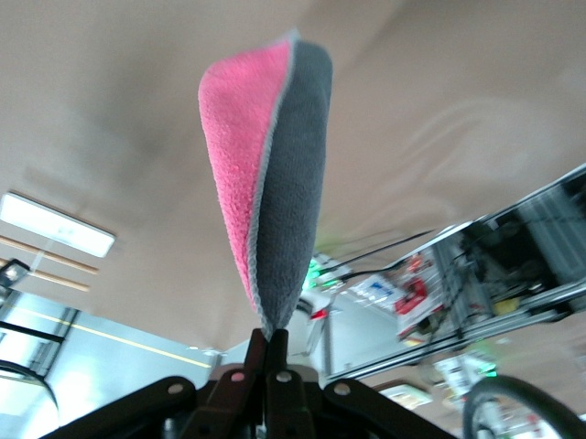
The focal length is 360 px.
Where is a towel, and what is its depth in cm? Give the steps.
Position in the image: (265, 95)
Edges: (216, 180), (320, 189)
Size in pixels = √((320 - 216)² + (189 - 180)²) = 104 px
True size ≈ 5.3 cm
Distance from the camera = focal length · true size / size in pixels = 360 · 5.3 / 104 = 18.3 cm
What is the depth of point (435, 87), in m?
0.577
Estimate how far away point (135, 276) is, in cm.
102.4
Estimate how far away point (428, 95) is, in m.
0.588
